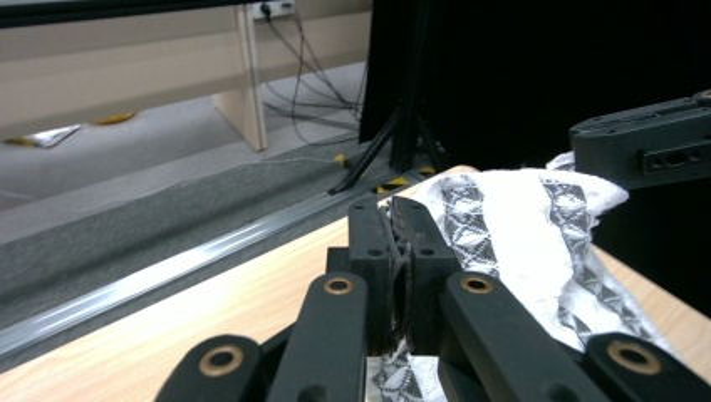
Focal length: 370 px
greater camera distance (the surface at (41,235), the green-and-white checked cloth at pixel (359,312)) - No green-and-white checked cloth visible
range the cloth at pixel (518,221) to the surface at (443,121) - 136 cm
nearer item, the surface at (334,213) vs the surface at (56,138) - The surface at (334,213)
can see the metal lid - No
